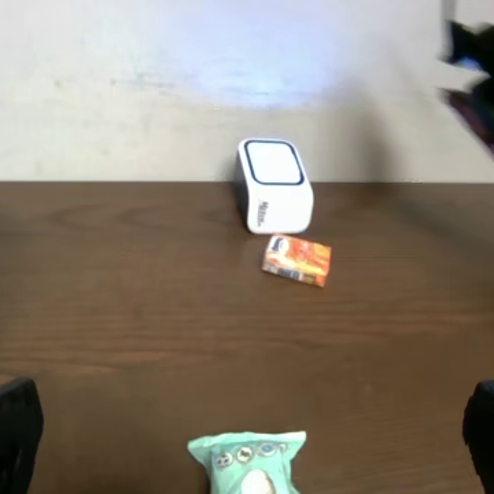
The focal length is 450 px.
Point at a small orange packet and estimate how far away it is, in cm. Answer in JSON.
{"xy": [297, 258], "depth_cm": 53.3}
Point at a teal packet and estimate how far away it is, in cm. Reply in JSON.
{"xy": [244, 459], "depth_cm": 30.6}
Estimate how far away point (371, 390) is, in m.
0.407
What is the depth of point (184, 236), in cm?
56.7
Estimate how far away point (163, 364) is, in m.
0.399
